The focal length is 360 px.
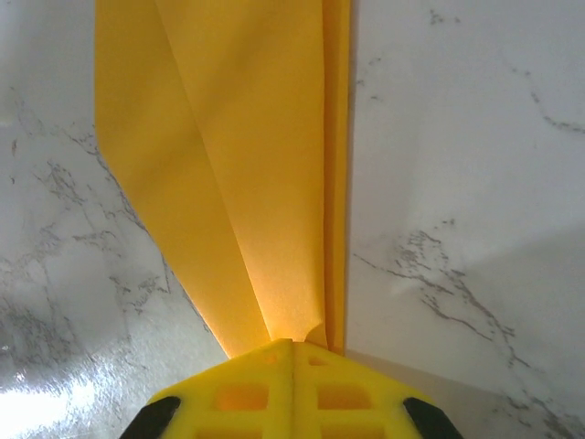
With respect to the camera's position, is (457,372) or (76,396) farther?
(76,396)

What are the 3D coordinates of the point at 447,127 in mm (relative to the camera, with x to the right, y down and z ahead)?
(32, -19, 73)

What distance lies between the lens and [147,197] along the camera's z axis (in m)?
0.12

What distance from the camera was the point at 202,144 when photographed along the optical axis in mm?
104

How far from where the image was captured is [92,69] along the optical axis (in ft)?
0.44

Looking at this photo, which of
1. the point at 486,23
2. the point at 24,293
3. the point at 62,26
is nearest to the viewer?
the point at 486,23

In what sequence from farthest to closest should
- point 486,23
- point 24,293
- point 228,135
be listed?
point 24,293 > point 228,135 > point 486,23

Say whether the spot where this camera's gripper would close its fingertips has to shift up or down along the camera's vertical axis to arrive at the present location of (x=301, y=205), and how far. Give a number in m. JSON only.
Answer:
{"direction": "up", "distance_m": 0.040}

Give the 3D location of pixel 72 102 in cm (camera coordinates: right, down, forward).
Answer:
(-8.8, -4.8, 14.3)

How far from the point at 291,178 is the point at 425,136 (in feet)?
0.10

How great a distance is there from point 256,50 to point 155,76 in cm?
4.2

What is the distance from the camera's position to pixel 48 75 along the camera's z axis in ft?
0.49

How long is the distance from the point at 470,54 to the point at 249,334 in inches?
3.40

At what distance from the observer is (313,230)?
87mm

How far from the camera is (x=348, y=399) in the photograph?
7.2 cm

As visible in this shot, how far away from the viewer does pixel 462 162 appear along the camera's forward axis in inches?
2.85

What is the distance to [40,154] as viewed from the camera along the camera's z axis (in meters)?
0.16

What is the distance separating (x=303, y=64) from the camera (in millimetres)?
84

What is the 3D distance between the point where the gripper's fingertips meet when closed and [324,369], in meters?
0.02

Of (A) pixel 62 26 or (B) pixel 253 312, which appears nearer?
(B) pixel 253 312

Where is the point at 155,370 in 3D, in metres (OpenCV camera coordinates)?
(-0.048, 0.052, 0.125)

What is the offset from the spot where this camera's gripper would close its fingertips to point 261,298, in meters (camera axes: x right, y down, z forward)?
(-0.009, -0.015, 0.005)

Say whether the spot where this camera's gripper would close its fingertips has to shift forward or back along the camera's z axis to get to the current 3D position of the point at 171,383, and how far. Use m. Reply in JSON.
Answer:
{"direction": "forward", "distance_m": 0.029}

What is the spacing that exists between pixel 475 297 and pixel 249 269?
0.183 feet

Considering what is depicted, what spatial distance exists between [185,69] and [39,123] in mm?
95

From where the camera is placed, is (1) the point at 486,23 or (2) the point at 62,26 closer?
(1) the point at 486,23

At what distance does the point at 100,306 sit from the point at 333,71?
12.3 cm
